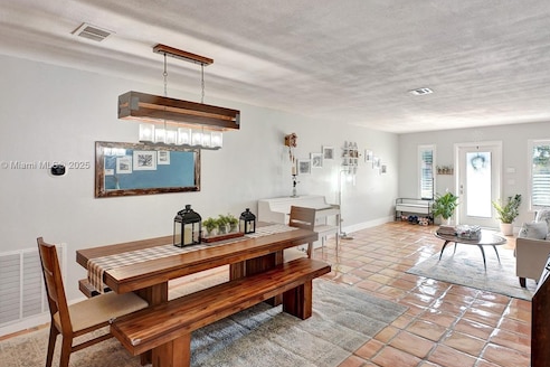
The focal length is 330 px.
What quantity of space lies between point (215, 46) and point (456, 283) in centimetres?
376

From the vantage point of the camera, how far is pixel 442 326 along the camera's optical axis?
2887 millimetres

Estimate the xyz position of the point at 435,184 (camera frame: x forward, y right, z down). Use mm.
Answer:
(7815, 4023, 10)

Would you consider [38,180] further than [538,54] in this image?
Yes

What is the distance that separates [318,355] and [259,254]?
879 mm

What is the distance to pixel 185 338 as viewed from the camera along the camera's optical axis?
88.9 inches

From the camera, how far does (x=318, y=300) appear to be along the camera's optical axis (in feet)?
11.6

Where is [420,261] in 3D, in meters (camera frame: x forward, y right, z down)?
(4.77, 2.20, 1.16)

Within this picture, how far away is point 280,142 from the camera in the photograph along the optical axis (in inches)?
214

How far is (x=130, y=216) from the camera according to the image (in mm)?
3792

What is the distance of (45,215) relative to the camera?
330 centimetres

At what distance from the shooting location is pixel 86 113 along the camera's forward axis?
3468 millimetres

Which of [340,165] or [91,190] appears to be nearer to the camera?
[91,190]

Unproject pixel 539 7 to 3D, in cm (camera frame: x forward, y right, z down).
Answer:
(181, 163, -108)

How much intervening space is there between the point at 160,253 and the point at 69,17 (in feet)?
5.67

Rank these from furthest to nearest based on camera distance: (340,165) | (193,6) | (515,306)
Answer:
1. (340,165)
2. (515,306)
3. (193,6)

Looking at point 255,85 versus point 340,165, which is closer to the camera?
point 255,85

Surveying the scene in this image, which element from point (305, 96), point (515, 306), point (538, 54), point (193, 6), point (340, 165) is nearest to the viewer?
point (193, 6)

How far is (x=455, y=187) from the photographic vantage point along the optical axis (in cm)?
746

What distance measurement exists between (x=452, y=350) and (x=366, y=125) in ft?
17.3

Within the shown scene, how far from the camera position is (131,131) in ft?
12.3

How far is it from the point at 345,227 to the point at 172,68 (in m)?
4.91

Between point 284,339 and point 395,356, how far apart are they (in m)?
0.89
